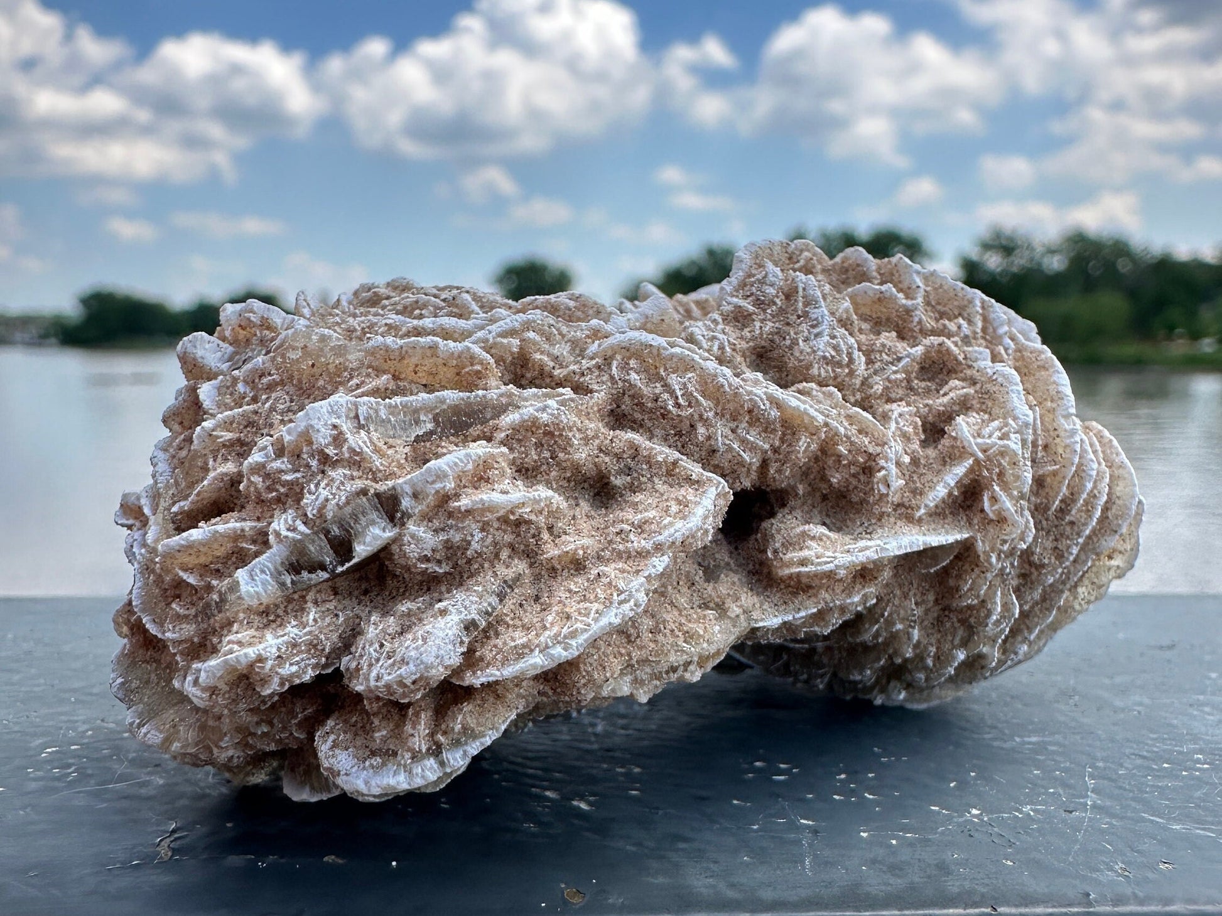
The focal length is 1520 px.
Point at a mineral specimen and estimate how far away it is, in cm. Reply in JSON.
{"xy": [596, 513], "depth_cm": 18.0}
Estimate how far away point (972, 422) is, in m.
0.194
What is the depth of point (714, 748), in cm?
19.7
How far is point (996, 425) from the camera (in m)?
0.193
